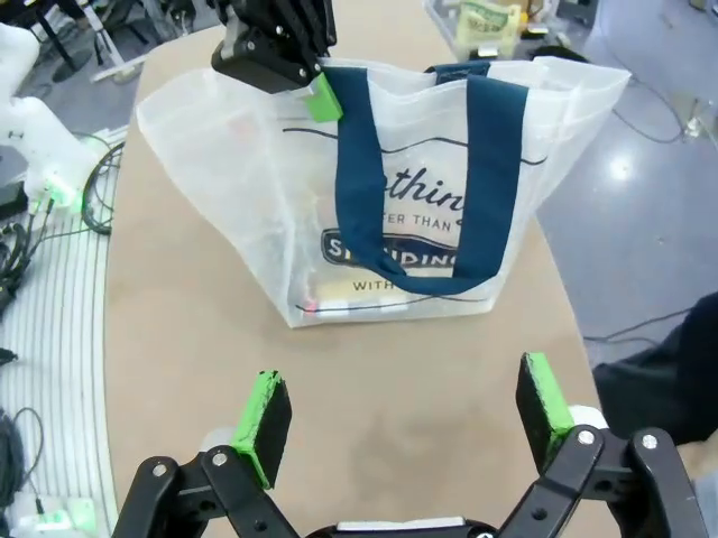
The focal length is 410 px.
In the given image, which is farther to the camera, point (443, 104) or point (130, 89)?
point (130, 89)

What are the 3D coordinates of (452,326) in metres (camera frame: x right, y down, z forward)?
(0.105, 0.058, 0.448)

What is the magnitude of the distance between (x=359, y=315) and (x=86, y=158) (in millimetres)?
754

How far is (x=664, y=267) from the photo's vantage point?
1402 mm

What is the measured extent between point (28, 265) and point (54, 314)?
0.17 m

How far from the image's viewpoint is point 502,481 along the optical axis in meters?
0.38

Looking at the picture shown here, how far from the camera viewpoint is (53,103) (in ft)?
6.88

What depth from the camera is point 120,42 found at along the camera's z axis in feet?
7.53

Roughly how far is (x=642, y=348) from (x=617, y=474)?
1.61 meters

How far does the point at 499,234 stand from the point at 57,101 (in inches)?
122.63

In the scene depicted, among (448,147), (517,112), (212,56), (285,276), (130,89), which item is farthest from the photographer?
(130,89)

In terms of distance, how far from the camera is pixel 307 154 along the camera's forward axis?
302 mm

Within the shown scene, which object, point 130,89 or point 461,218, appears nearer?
point 461,218

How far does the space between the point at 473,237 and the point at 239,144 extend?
19.3 centimetres

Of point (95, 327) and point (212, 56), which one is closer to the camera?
point (212, 56)

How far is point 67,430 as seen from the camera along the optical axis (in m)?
0.56

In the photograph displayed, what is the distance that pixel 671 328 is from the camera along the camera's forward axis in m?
1.30

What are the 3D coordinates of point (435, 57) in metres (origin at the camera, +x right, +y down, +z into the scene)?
(0.131, -0.378, 0.625)

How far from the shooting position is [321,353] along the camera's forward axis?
44.9cm

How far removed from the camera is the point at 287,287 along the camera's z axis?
40.8 centimetres

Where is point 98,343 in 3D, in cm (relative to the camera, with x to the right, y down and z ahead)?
(-47.7, 12.3, 62.5)

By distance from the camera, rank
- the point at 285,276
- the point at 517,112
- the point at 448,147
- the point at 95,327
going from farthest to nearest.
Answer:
the point at 95,327
the point at 285,276
the point at 448,147
the point at 517,112

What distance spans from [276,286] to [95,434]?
18.85 inches
